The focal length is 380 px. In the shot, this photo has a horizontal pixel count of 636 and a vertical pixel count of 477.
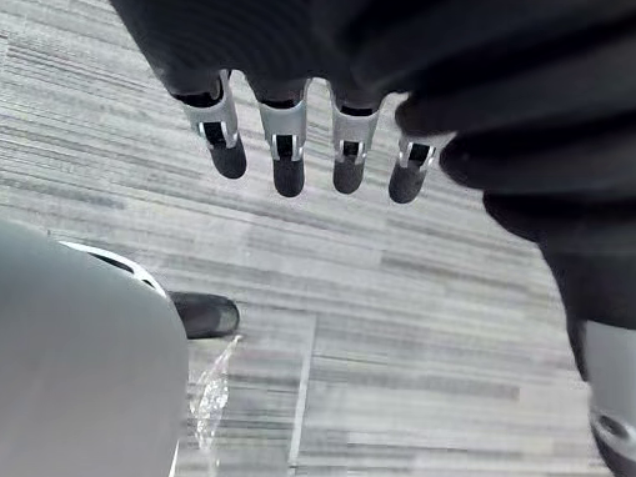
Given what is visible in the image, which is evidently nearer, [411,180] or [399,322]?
[411,180]

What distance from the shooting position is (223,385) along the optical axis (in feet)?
1.867

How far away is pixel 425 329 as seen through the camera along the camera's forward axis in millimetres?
678

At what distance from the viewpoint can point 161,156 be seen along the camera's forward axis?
1.980 ft

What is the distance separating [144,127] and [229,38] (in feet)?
1.969

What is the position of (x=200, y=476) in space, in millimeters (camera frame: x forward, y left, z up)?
(540, 166, -339)

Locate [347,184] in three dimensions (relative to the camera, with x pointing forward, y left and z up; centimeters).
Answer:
(17.5, -1.4, 2.5)

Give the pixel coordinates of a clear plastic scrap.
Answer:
(210, 387)

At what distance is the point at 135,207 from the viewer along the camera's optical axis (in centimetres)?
58.1

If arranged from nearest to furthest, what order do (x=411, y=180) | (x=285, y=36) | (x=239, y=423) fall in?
(x=285, y=36) < (x=411, y=180) < (x=239, y=423)

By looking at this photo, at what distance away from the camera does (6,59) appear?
0.570m

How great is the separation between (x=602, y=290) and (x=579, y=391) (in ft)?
3.028

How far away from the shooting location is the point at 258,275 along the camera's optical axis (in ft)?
2.007

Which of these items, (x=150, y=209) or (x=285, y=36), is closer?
(x=285, y=36)

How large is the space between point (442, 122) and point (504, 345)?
31.02 inches

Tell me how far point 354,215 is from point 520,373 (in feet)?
1.553

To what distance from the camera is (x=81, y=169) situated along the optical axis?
571 mm

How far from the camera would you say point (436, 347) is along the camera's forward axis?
67.8 centimetres
